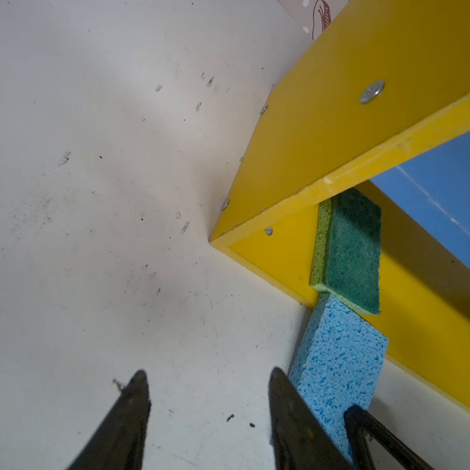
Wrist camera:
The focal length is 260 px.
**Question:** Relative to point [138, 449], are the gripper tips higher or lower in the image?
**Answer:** In the image, the gripper tips appear higher than point [138, 449].

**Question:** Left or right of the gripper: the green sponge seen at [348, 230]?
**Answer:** My answer: right.

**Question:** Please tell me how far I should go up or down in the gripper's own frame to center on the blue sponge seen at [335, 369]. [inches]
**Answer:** In gripper coordinates, the vertical correction needed to align with the blue sponge seen at [335, 369] is 4.2 inches down.

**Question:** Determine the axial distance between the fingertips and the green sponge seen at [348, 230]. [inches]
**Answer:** Approx. 6.5 inches.

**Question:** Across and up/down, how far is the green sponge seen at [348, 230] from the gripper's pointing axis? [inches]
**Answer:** Shift 5.5 inches to the right and 1.1 inches down.

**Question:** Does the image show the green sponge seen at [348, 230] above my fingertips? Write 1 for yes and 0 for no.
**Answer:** 1.

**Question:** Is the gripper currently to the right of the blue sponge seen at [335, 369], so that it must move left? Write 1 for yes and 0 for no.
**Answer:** 0

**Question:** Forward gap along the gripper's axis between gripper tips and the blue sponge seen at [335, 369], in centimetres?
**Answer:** 8.4 centimetres.

